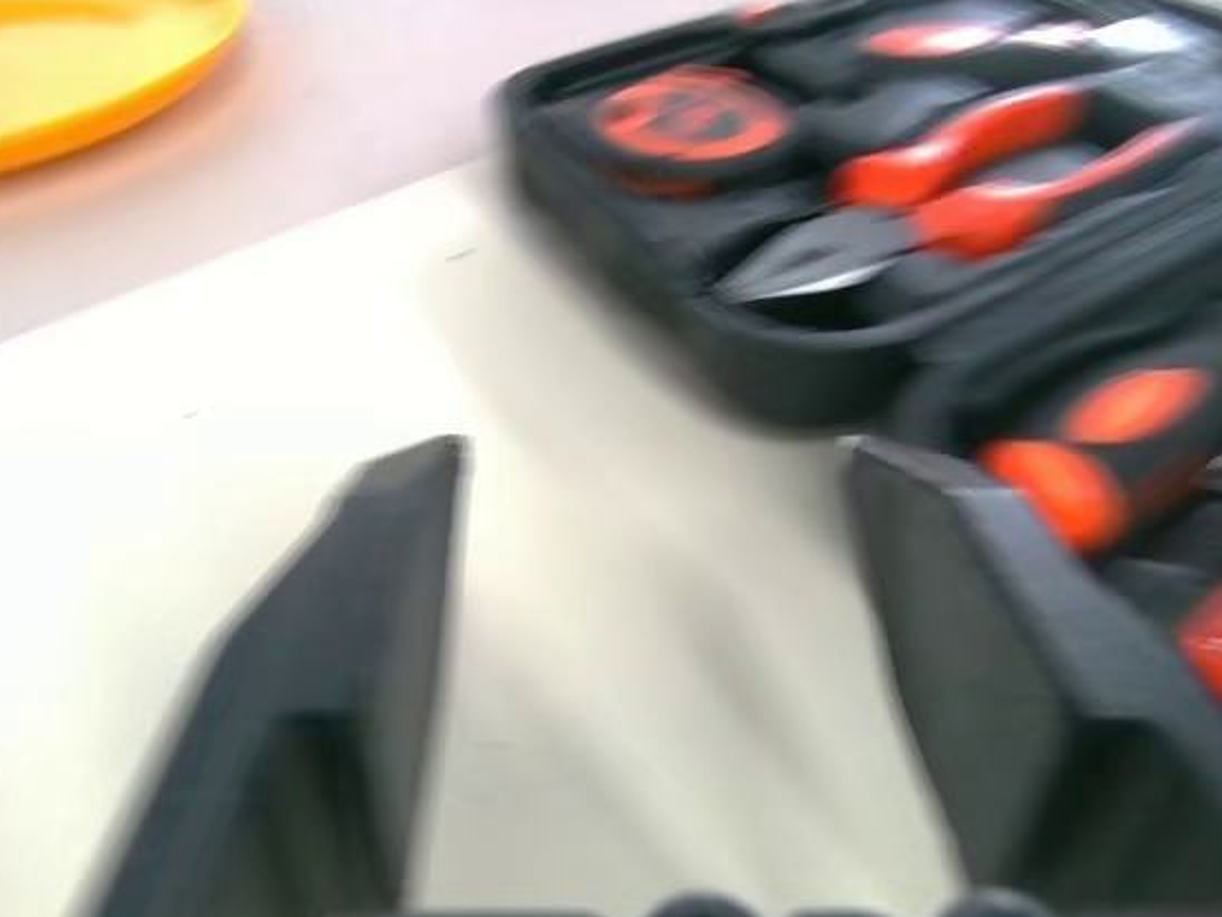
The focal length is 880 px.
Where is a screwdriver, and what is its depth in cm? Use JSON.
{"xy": [1110, 450], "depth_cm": 15.7}
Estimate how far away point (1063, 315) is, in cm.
17.7
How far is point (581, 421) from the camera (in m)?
0.187
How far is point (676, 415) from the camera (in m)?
0.189
